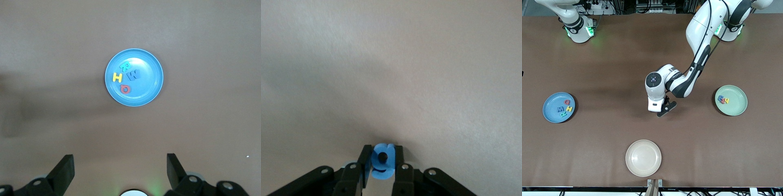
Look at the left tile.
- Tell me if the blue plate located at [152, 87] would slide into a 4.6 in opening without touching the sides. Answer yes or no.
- No
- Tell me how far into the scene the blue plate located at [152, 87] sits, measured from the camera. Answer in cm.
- The blue plate located at [152, 87] lies at roughly 55.4 cm from the camera.
